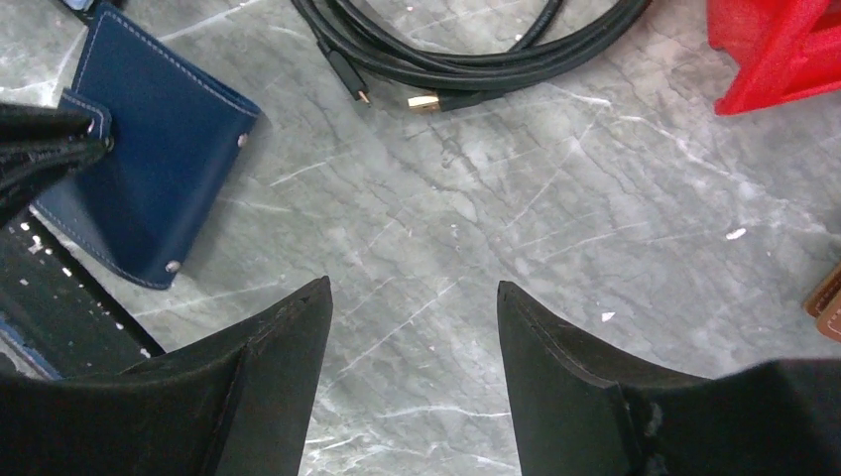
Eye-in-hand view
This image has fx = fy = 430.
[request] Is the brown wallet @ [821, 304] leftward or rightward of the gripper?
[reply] Right
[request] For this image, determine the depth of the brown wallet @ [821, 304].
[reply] 19 centimeters
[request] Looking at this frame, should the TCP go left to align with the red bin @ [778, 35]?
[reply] No
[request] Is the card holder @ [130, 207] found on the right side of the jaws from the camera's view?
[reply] No
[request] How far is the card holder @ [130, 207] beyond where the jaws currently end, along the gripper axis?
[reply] 6 centimeters
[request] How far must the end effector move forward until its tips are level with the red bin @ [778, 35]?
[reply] 4 centimeters
